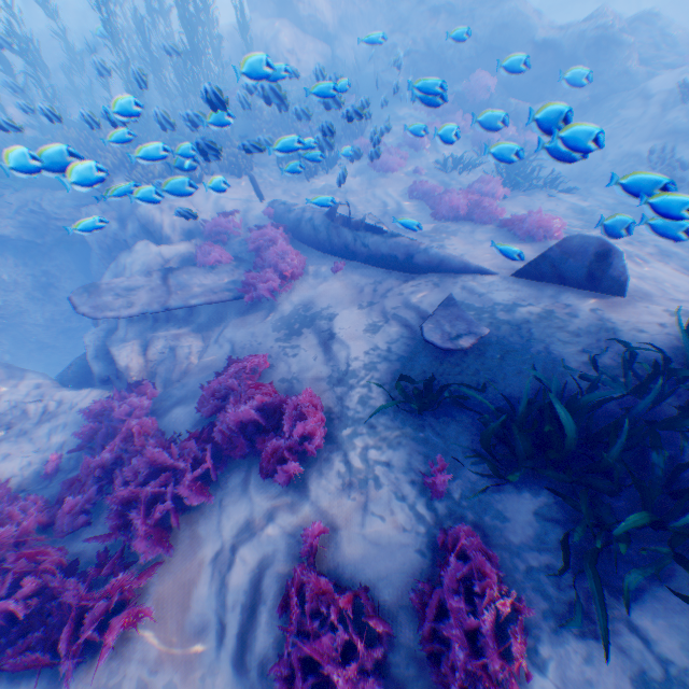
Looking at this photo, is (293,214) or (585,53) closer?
(293,214)

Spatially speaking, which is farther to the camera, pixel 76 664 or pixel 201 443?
pixel 201 443

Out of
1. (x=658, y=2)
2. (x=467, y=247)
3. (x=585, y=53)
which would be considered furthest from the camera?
(x=658, y=2)

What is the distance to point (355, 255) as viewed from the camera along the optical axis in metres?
9.27

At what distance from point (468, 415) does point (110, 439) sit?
609 centimetres

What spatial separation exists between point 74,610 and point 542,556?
5038 millimetres

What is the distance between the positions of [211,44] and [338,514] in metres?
19.2

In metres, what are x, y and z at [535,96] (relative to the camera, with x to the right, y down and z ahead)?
(8.62, -11.20, 15.55)

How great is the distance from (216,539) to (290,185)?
496 inches

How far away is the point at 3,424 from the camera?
748 centimetres

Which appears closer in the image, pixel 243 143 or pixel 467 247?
pixel 243 143

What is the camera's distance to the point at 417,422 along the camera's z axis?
16.0 ft

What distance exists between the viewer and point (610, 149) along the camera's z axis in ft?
43.1

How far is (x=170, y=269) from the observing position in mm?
9195

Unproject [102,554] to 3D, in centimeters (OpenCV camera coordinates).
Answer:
(-312, 272, 445)

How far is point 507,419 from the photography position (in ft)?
15.3

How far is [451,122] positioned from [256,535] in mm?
17462

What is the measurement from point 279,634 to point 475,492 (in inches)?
103

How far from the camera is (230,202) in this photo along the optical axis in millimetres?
11930

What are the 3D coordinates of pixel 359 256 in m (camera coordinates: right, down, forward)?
(0.39, -2.34, 9.20)

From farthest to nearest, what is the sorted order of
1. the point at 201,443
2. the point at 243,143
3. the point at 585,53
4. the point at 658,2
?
the point at 658,2 → the point at 585,53 → the point at 243,143 → the point at 201,443

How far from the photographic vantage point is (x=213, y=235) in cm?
1069

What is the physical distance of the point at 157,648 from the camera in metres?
3.65
